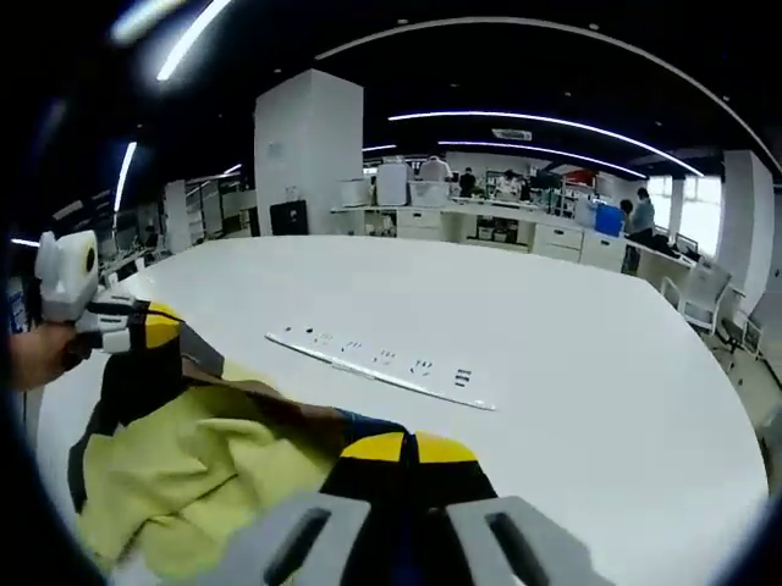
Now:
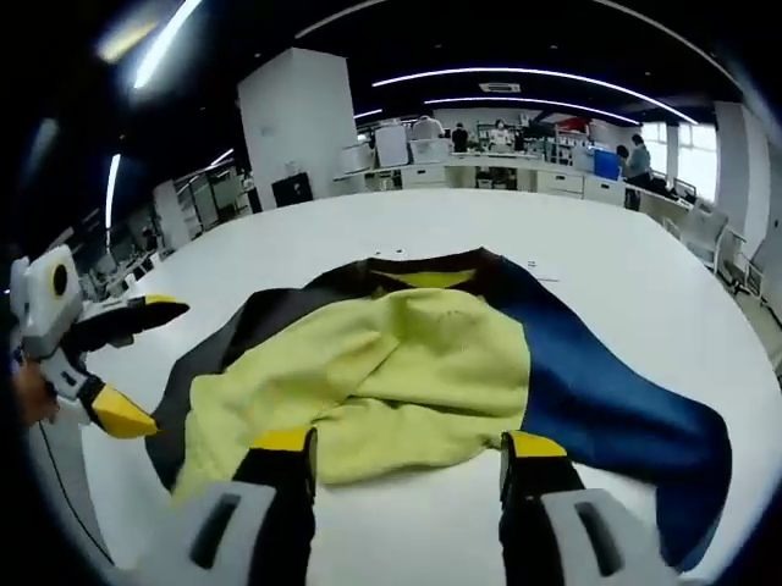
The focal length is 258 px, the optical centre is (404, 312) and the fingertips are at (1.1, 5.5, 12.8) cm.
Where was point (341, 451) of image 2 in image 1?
[170, 554]
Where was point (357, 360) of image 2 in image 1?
[182, 485]
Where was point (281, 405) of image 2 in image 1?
[130, 496]
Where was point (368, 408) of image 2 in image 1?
[192, 527]
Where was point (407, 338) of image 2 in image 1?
[237, 475]
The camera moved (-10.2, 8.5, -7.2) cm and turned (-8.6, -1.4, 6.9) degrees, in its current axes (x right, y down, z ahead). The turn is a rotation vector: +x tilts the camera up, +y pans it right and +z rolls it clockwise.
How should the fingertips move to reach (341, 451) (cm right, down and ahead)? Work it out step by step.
In image 1: (170, 554)
Lens distortion: too large to triangulate
Estimated depth ≈ 14.5 cm
Right of the camera ≈ -4.0 cm
Down from the camera ≈ 8.9 cm
Offset = (right, down, depth) - fingertips = (-4.0, 8.9, 14.5) - (1.1, 5.5, 12.8) = (-5.1, 3.4, 1.7) cm
Would the fingertips close on that exact spot? no
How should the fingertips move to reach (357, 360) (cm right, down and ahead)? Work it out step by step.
In image 1: (182, 485)
Lens distortion: too large to triangulate
Estimated depth ≈ 19.4 cm
Right of the camera ≈ -3.7 cm
Down from the camera ≈ 3.7 cm
Offset = (right, down, depth) - fingertips = (-3.7, 3.7, 19.4) - (1.1, 5.5, 12.8) = (-4.8, -1.8, 6.6) cm
Would the fingertips close on that exact spot? no
